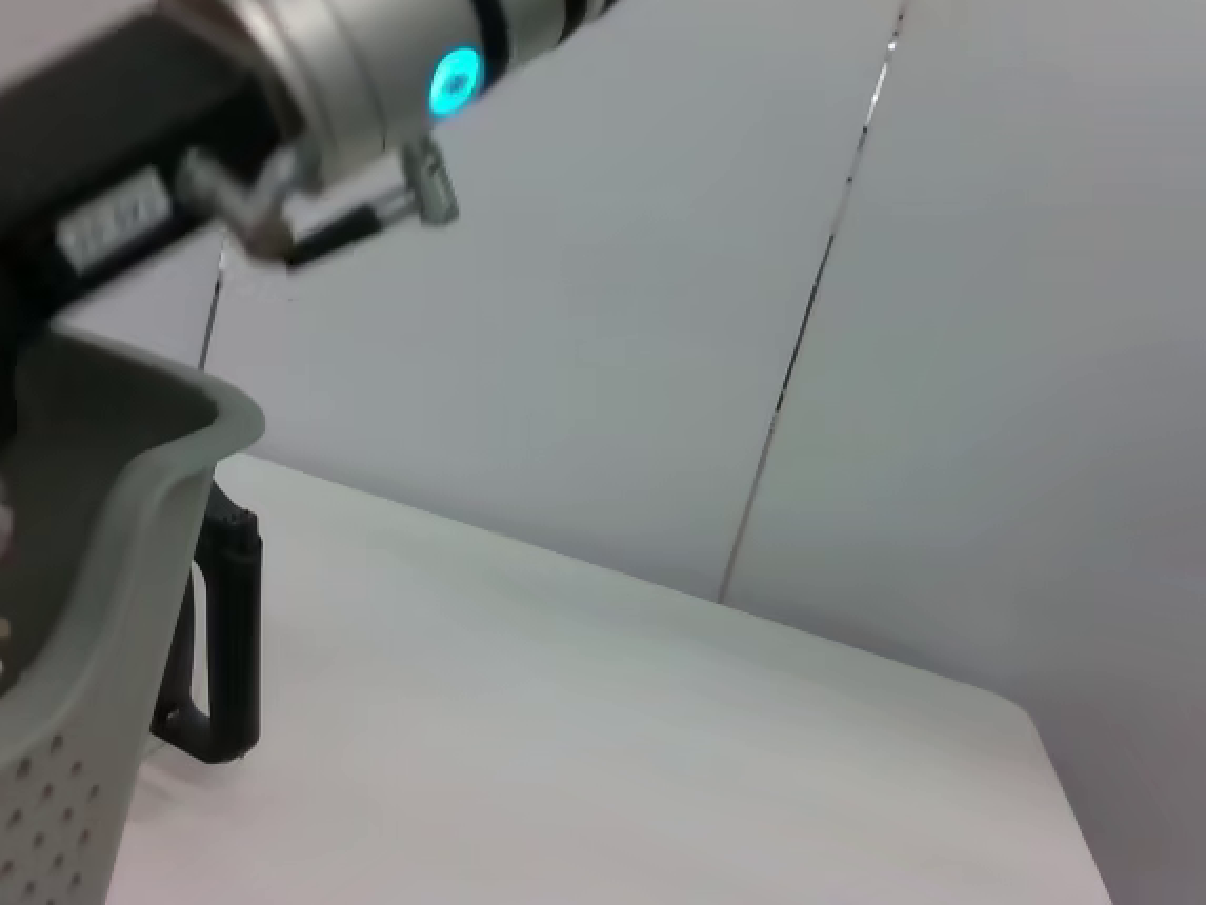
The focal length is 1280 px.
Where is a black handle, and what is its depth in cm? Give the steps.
Position in the image: (215, 737)
Endpoints: (198, 759), (258, 520)
Span in the image = sqrt((258 - 198)^2 + (759 - 520)^2) = 246 px
True span ≈ 8.9 cm
Depth = focal length * true span / span in the image = 1280 * 8.9 / 246 = 46.3 cm
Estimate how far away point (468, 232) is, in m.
0.835
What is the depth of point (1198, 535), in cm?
80.6
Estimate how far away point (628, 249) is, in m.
0.826
